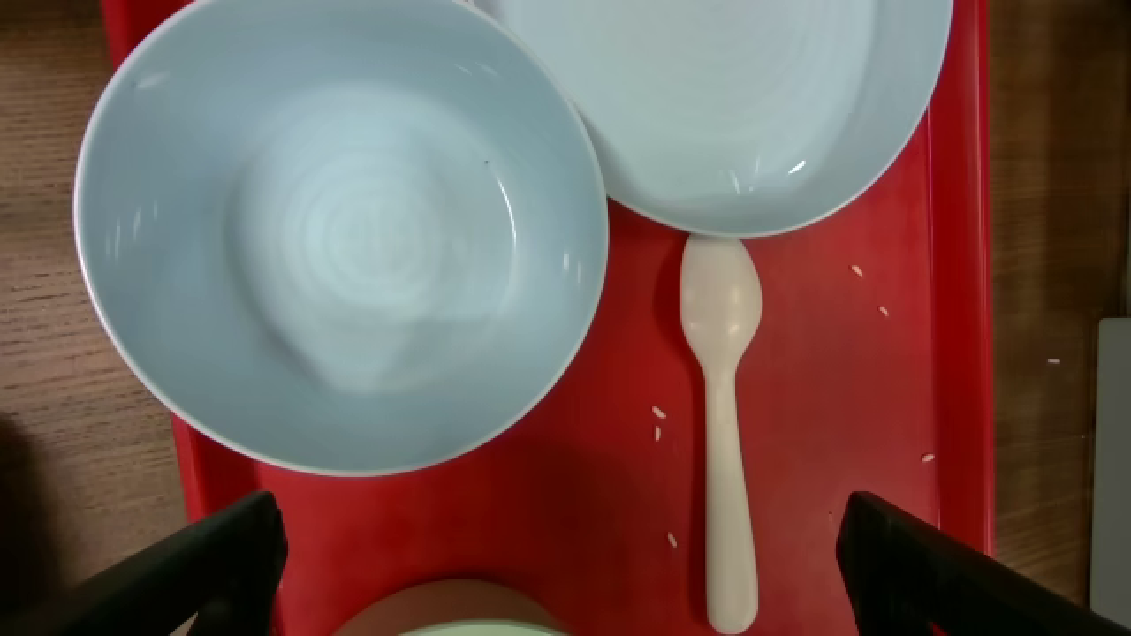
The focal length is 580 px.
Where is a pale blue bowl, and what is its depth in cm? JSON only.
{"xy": [336, 230], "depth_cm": 17.6}
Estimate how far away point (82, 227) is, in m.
0.118
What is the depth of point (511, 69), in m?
0.149
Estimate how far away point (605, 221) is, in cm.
14.9
